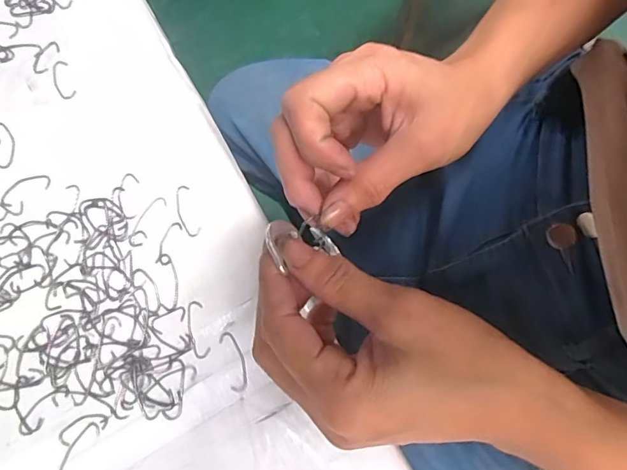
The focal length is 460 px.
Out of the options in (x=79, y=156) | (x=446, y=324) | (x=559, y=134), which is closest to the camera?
(x=446, y=324)

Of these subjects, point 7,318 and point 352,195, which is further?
point 7,318

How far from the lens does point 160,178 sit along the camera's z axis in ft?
1.145

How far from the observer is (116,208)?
344 mm

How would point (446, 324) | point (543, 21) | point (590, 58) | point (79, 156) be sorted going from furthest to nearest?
point (79, 156) > point (590, 58) > point (543, 21) > point (446, 324)

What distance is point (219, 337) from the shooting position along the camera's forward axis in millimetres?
324

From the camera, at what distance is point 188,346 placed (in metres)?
0.323

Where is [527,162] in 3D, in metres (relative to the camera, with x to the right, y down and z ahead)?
(0.150, -0.051, 0.324)

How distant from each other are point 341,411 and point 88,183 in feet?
0.913

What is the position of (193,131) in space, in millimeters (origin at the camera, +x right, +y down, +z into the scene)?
(-94, -81, 361)

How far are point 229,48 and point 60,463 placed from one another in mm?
1172

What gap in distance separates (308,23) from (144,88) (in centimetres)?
106.6

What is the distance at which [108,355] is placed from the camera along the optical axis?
321mm

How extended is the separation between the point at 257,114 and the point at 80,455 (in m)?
0.377

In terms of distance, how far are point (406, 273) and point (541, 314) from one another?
0.453ft

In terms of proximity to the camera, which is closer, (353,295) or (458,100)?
(353,295)

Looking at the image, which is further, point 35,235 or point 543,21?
point 35,235

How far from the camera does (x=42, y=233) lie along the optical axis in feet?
1.118

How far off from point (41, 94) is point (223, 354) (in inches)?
9.92

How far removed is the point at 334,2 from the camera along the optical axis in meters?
1.318

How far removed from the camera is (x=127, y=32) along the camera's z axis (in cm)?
37.9

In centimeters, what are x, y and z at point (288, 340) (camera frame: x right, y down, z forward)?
(-0.9, 4.0, 17.6)

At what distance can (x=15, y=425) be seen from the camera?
1.022ft
